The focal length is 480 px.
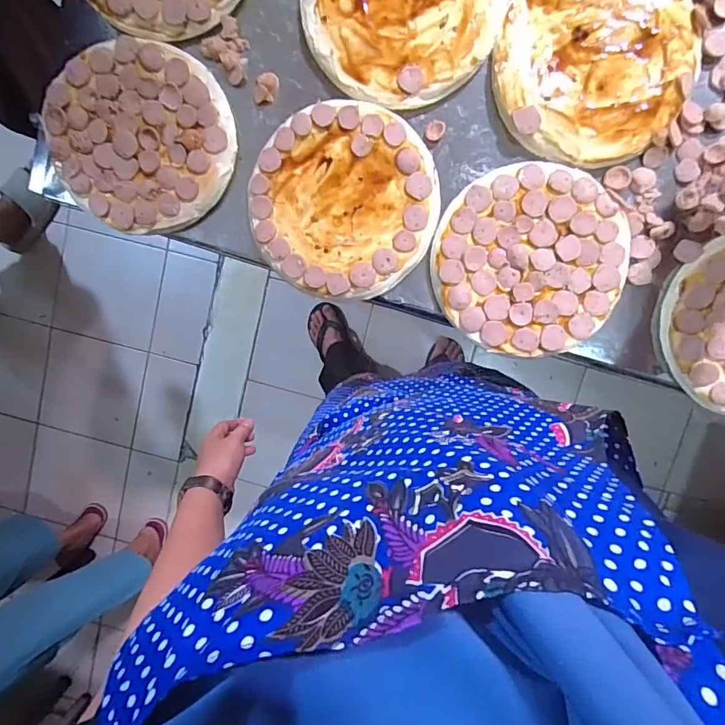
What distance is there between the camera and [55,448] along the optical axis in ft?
5.088

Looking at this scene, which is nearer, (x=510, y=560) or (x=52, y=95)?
(x=510, y=560)

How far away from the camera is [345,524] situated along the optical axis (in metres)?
0.198

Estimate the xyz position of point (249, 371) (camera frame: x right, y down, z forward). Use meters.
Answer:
(-0.335, 0.027, 1.421)

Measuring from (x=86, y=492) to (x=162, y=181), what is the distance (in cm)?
145.6

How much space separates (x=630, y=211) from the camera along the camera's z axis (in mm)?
500

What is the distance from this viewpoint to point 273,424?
141.8 centimetres

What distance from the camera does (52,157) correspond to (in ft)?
1.798

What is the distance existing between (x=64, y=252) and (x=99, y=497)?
2.654 ft

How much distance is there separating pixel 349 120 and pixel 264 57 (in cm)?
12.8

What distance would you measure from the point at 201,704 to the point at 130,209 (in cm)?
51.8

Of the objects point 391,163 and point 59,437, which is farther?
point 59,437

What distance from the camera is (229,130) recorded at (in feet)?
1.750

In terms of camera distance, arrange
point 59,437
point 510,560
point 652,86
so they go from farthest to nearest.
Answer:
point 59,437 > point 652,86 > point 510,560

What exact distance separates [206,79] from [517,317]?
1.404 ft

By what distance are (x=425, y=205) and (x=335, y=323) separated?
32.04 inches

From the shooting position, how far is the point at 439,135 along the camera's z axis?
0.519 meters

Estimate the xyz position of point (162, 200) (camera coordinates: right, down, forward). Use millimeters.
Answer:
(-222, -180, 534)

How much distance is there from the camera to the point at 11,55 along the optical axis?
0.712 meters

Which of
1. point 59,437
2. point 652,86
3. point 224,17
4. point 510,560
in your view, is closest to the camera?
point 510,560

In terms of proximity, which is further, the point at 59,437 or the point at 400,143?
the point at 59,437

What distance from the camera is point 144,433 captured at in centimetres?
147.9

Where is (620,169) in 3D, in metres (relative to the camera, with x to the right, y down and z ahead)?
(0.272, -0.204, 0.500)
